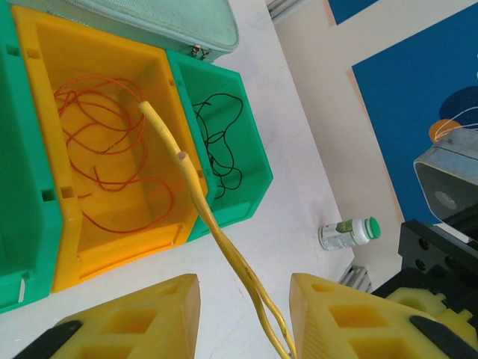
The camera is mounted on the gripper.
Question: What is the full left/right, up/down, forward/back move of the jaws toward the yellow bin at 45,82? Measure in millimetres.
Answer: 122 millimetres to the left, then 48 millimetres up, then 116 millimetres forward

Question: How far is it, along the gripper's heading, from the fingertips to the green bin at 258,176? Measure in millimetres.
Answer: 261 millimetres

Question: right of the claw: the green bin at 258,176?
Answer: Yes

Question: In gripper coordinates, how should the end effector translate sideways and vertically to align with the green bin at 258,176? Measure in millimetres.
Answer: 20 millimetres to the right, then 84 millimetres down

